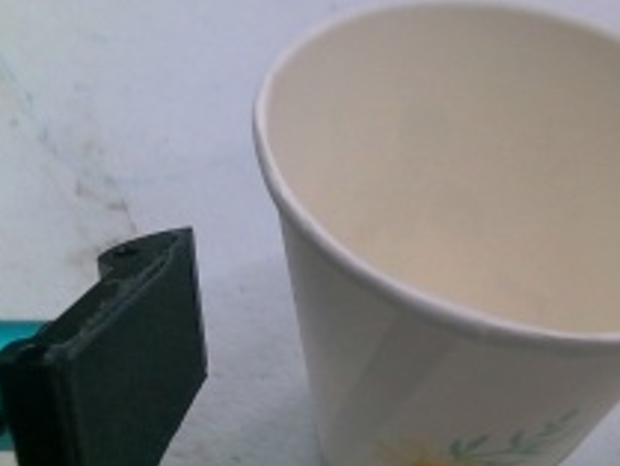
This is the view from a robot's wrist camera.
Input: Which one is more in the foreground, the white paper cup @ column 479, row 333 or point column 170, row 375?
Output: the white paper cup @ column 479, row 333
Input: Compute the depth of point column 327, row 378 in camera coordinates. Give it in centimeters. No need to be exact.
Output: 10 cm
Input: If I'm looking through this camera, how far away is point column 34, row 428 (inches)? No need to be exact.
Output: 3 in
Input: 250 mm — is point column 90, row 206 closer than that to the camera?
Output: yep
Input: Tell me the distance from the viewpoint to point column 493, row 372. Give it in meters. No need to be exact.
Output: 0.07 m
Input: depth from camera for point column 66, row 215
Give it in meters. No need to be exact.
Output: 0.19 m
